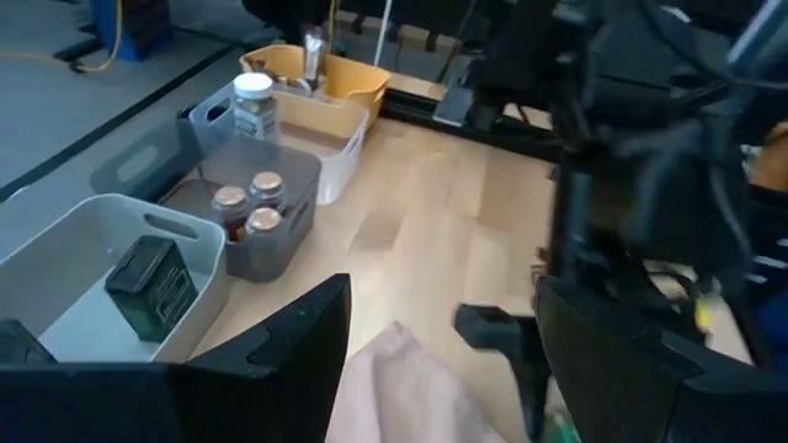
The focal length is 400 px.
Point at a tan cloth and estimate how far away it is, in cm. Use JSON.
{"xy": [406, 404], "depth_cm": 34.9}
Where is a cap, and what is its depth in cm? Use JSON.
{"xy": [253, 84], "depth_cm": 48.9}
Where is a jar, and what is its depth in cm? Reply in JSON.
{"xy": [255, 117], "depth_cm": 50.0}
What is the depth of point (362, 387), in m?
0.350
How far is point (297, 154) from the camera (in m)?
0.456
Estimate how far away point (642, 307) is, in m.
0.245
